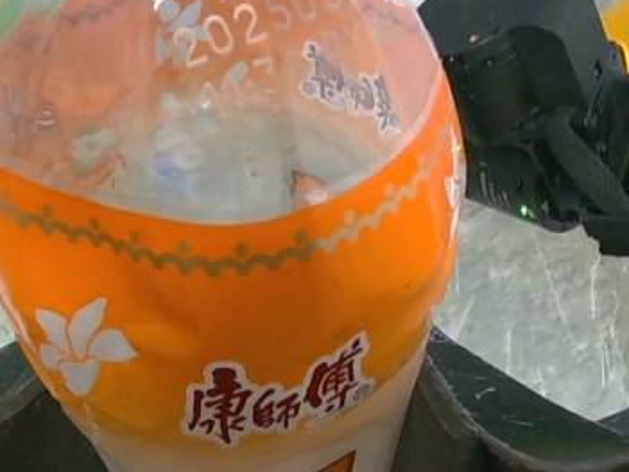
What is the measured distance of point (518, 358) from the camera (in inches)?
21.56

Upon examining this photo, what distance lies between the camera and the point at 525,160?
12.05 inches

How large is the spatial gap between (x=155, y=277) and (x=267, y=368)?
0.01 metres

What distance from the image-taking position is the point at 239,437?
7.4 cm

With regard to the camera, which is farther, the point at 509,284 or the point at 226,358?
the point at 509,284

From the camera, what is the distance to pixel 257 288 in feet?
0.21

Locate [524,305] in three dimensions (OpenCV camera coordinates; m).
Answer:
(0.165, 0.055, 0.562)

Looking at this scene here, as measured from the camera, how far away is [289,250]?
63 millimetres

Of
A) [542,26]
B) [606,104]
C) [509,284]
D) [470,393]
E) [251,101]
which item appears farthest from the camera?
[509,284]

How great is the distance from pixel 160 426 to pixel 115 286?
17mm

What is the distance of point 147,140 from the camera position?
0.06 m

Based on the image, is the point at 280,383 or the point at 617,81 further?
the point at 617,81

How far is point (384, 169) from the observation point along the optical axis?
6.6 cm

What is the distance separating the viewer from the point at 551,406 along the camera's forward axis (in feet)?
0.28

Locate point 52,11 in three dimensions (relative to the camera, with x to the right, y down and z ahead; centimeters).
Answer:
(-2.5, -2.2, 6.6)

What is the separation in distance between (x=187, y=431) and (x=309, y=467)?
0.02 metres

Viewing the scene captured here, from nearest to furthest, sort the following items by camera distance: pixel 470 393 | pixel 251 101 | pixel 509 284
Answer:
pixel 251 101 → pixel 470 393 → pixel 509 284

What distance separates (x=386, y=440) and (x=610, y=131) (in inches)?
9.61

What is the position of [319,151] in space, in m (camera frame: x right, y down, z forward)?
(0.000, -0.008, 0.063)

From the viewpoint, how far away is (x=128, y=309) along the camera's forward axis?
0.06 meters

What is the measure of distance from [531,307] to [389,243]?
52.7 cm

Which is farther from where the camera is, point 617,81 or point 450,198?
point 617,81

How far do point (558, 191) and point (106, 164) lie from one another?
0.28m
